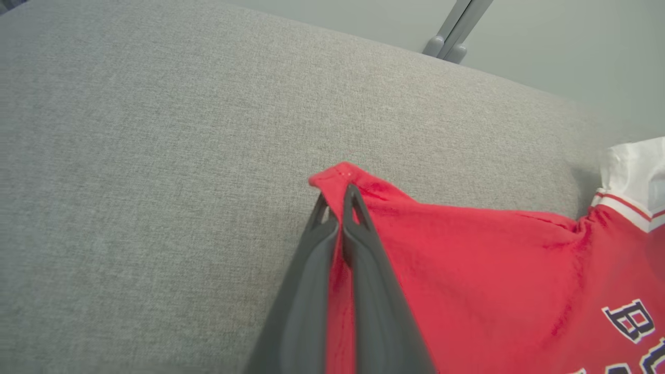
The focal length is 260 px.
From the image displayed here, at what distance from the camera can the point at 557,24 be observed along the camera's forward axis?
0.564 meters

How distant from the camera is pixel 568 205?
0.225 meters

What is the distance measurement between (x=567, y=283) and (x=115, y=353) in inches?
11.09

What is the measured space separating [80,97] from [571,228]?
0.397m

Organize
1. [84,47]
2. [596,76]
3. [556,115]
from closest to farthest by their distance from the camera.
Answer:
[84,47]
[556,115]
[596,76]

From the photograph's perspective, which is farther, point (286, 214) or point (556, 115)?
point (556, 115)

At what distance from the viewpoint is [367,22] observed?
0.591 meters

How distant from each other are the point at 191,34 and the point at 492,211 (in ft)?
0.978

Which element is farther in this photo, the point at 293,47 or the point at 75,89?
the point at 293,47

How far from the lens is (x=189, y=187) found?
15.4 cm

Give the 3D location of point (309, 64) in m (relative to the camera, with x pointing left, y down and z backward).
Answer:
(0.022, -0.108, -0.238)

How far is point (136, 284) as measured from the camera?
126mm

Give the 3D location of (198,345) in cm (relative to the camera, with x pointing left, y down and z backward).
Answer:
(6.6, 8.2, -12.0)

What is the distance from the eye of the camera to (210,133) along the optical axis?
6.92 inches

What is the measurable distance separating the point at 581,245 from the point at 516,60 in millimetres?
651

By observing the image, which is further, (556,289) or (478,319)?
(556,289)

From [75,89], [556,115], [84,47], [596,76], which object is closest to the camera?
[75,89]

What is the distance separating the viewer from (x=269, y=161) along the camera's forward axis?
0.573ft

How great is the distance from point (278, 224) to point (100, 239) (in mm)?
95

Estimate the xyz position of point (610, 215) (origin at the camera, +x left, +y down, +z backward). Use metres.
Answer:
(-0.244, 0.033, -0.210)

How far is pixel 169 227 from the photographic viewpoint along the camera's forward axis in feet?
0.463

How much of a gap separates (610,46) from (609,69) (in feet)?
0.271

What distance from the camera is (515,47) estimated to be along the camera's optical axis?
0.623m
